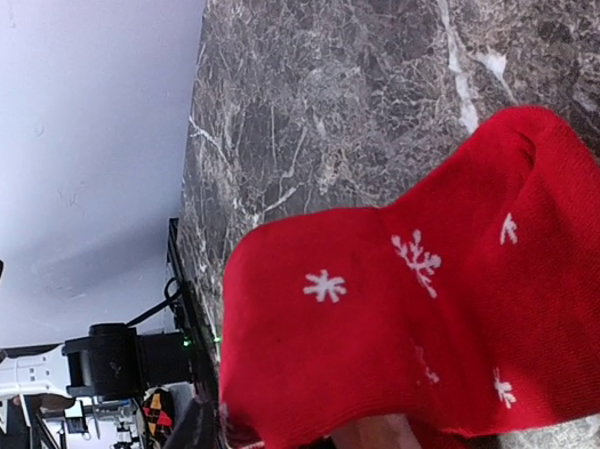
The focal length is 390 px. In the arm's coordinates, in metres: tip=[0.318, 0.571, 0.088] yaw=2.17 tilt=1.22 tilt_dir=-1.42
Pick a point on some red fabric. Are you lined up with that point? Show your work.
Red fabric: at (511, 315)
Spot straight below the gripper: (252, 411)
Gap right in the picture ≈ 0.019 m
Gap up in the picture ≈ 0.019 m
Picture right, in the arm's axes = (cos(yaw), sin(yaw)) = (cos(2.17), sin(2.17)) = (-0.564, 0.826)
Picture up, in the arm's axes = (-sin(yaw), cos(yaw)) = (-0.826, -0.564)
Move = gap right × picture right + gap up × picture up = 0.019 × (-0.564, 0.826) + 0.019 × (-0.826, -0.564) = (-0.026, 0.005) m
New position = tip + move = (0.318, 0.571) + (-0.026, 0.005) = (0.292, 0.576) m
Length of the move = √((-0.026)² + 0.005²) = 0.026 m
Lined up (within 0.02 m)? 0.026 ≥ 0.02, so no
